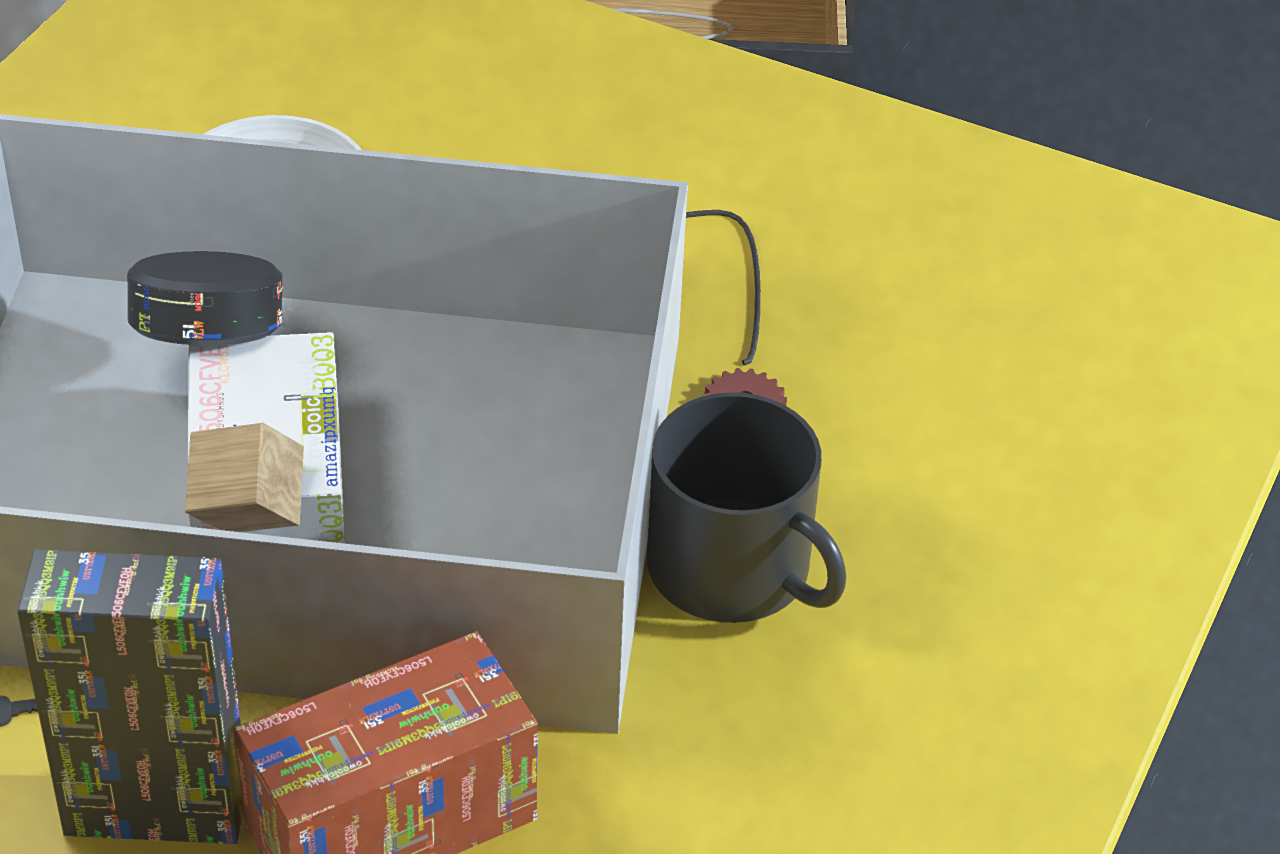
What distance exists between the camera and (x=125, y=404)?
153.1 cm

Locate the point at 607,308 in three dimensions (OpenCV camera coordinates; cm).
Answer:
(-1.9, -7.0, 157.3)

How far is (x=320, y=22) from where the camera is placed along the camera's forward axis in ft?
5.881

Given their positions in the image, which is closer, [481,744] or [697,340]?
[481,744]

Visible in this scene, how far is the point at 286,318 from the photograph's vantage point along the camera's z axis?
158.5 centimetres

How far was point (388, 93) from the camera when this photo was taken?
5.714 feet

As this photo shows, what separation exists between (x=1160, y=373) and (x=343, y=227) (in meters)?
0.488

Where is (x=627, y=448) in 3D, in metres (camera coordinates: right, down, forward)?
(-0.007, 0.012, 1.519)

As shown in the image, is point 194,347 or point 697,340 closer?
point 194,347

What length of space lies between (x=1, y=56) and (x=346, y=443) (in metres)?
0.581

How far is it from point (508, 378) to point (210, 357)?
182 mm

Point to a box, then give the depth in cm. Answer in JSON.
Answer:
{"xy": [135, 694], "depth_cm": 124.1}

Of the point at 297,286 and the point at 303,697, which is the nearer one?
the point at 303,697

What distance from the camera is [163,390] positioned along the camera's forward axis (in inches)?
60.62

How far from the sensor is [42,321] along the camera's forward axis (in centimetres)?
157.7

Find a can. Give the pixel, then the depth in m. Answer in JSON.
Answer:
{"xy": [204, 298], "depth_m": 1.446}

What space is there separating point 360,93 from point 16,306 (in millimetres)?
284

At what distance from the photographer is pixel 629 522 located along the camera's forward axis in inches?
52.00

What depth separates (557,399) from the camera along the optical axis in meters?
1.545
